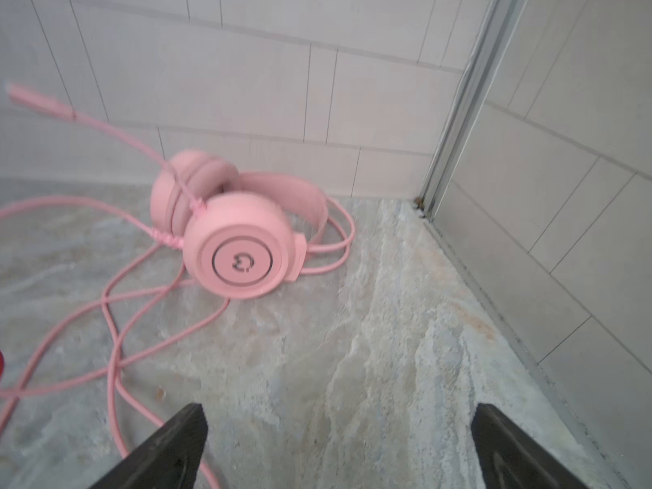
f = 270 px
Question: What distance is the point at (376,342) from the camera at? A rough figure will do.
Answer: approximately 269mm

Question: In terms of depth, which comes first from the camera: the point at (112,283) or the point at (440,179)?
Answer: the point at (112,283)

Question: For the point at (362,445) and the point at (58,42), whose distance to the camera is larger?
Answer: the point at (58,42)

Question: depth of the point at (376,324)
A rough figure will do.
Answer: approximately 286mm

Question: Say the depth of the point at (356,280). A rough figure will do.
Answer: approximately 334mm

